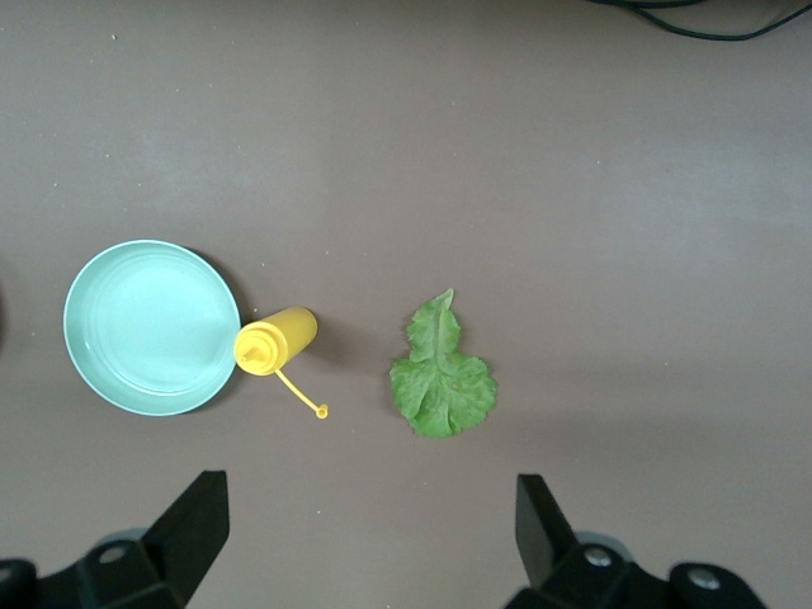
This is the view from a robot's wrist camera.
Query: To guide a person at the camera from the yellow squeeze bottle seen at (274,339) to the green lettuce leaf, do I say go left or right?
Result: right
Query: In a horizontally flipped print of this photo, which half, left or right, should you tell a friend to check for the yellow squeeze bottle seen at (274,339)?
Result: right
